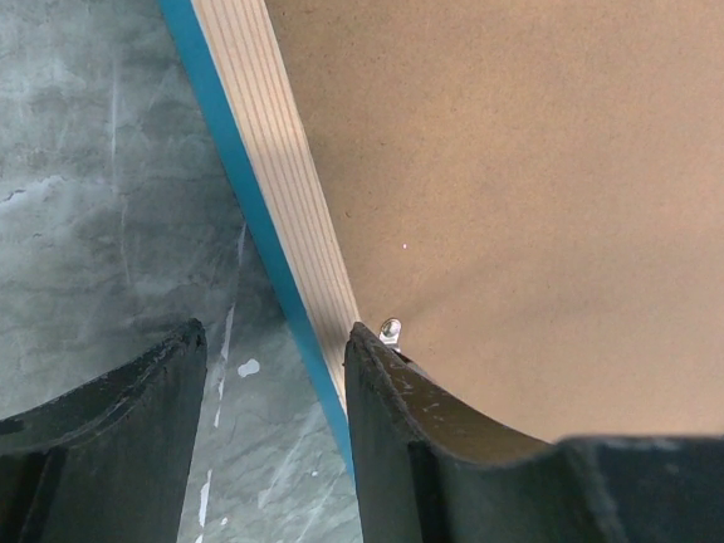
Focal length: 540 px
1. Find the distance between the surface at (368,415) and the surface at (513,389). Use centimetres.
That's roughly 14.9 centimetres.
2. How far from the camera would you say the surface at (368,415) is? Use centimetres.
Somewhere near 10.3 centimetres.
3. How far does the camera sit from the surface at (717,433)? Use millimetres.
415 millimetres.
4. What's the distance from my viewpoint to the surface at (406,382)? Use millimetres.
The surface at (406,382) sits about 101 millimetres away.
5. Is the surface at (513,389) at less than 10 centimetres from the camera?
no
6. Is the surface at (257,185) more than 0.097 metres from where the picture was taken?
yes
